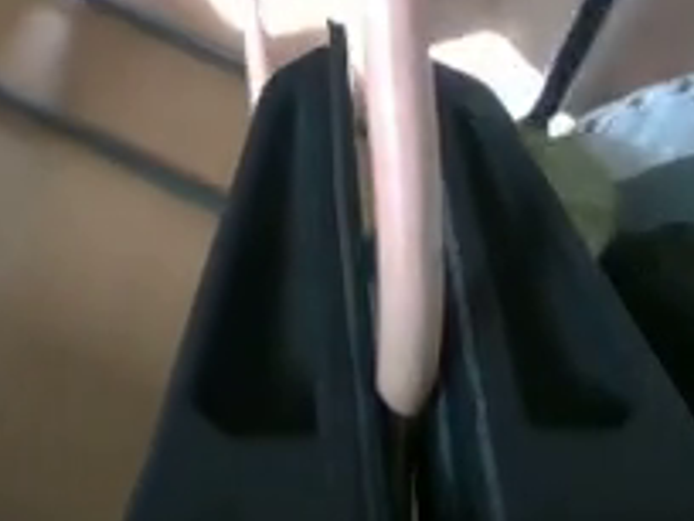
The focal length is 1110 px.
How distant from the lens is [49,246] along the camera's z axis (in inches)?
45.69

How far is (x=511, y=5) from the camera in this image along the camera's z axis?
3.713 feet

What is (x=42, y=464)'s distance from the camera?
1085 millimetres

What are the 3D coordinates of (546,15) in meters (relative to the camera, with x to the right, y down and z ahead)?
(0.203, -0.250, 1.116)

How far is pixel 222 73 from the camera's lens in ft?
4.070

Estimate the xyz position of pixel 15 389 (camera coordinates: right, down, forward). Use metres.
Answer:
(-0.329, 0.127, 1.107)

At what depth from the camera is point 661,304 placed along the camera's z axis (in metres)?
1.092

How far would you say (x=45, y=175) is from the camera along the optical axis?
1.187m

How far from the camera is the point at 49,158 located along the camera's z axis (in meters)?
1.193

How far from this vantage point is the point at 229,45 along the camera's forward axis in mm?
1252

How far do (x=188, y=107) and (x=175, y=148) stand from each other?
0.052 m

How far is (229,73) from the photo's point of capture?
1.241 meters

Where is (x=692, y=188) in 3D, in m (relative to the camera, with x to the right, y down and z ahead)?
(0.296, -0.063, 0.962)
